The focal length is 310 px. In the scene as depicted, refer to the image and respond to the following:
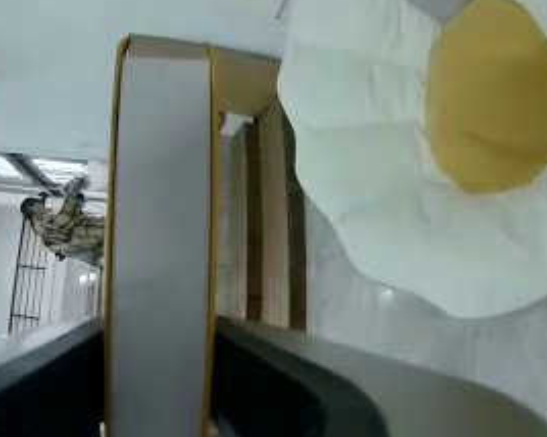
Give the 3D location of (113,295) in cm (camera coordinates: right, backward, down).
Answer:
(-4.4, -8.0, 2.3)

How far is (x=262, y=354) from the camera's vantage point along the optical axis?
3.30 inches

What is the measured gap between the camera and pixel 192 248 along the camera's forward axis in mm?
88

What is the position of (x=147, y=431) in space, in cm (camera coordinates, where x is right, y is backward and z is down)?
(-3.5, -8.5, 7.0)

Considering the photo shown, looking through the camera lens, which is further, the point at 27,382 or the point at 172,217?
the point at 172,217

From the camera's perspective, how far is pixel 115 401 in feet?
0.270

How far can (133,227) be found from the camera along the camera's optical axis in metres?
0.082

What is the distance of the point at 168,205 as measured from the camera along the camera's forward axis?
0.085m

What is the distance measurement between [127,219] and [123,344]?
0.038 m

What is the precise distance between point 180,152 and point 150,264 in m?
0.034

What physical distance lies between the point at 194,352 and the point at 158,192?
50mm

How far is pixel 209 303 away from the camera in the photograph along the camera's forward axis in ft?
0.300

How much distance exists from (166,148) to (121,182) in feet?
0.055

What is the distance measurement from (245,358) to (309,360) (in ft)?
0.062

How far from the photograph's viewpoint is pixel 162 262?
0.085 metres

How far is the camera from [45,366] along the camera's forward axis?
0.060m

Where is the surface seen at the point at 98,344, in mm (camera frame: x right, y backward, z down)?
(-51, -83, 41)

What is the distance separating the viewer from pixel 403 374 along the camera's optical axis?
7.8 centimetres
